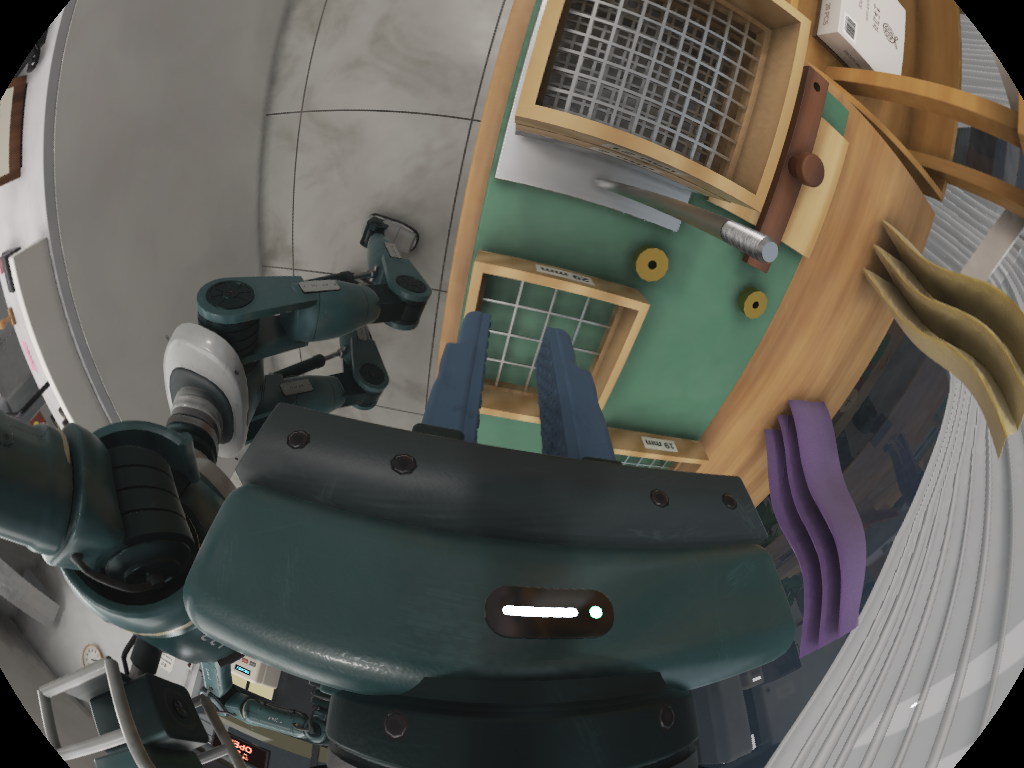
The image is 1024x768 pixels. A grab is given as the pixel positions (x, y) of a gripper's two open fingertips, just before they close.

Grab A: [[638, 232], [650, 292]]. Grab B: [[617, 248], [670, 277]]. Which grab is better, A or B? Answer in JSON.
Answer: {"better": "B", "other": "blocked"}

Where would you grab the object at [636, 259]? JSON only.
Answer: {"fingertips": [[618, 240], [669, 280]]}

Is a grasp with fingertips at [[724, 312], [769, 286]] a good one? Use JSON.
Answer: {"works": true}

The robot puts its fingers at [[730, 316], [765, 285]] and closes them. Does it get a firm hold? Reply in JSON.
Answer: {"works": true}

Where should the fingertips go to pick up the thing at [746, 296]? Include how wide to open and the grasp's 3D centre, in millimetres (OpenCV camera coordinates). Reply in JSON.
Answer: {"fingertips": [[735, 318], [761, 279]], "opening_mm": 52, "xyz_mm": [251, -90, 309]}

